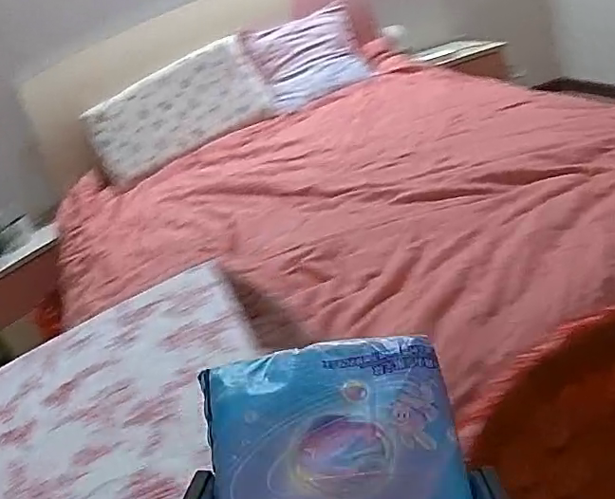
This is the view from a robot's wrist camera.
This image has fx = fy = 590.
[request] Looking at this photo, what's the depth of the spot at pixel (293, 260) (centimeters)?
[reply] 106.6 centimeters
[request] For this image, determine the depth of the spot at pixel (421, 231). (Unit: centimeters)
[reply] 101.9 centimeters
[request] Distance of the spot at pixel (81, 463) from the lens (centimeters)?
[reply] 33.7 centimeters
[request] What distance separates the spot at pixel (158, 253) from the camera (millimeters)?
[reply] 1354 millimeters
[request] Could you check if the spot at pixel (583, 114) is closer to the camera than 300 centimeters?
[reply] Yes
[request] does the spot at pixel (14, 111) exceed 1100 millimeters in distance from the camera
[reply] Yes
